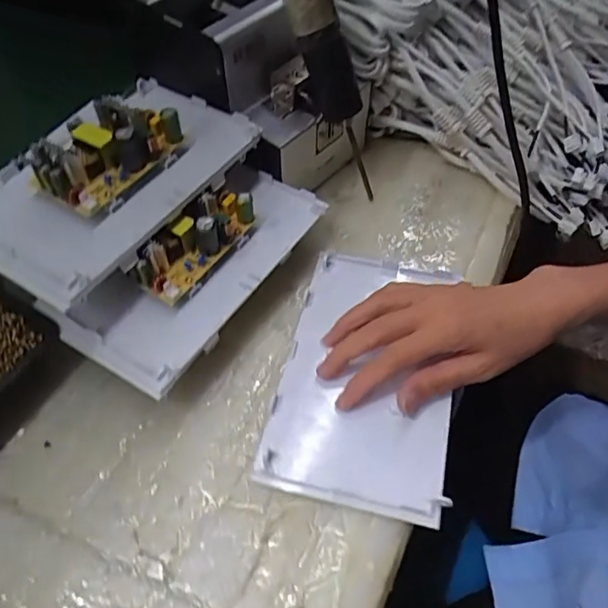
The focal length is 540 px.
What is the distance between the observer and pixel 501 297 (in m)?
0.38

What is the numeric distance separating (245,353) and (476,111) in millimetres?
280

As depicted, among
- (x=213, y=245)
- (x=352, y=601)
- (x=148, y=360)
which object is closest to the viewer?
(x=352, y=601)

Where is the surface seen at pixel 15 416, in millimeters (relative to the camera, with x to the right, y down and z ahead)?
(-194, 76, 362)

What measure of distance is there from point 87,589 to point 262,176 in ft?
1.03

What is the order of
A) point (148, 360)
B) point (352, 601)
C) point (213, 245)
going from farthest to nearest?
point (213, 245), point (148, 360), point (352, 601)

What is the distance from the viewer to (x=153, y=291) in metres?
0.37

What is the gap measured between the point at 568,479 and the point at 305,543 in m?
0.27

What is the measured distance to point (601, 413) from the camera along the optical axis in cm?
50.5

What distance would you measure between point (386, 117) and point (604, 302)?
26.2 cm

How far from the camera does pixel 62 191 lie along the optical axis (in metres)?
0.35

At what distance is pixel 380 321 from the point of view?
1.228 feet

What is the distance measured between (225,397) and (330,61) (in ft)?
0.88

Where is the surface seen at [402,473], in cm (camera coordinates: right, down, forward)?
(6.3, 10.9, 34.7)

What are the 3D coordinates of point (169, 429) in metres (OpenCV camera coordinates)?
(-0.093, 0.087, 0.373)

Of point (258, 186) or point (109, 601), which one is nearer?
point (109, 601)

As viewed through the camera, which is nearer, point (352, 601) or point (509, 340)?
point (352, 601)

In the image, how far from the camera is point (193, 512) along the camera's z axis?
338 mm

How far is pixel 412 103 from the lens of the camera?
51.2cm

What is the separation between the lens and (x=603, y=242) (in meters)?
0.52

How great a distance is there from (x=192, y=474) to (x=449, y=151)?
36.2 centimetres

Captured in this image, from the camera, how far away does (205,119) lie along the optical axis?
42.4cm

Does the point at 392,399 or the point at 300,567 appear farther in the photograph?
the point at 392,399
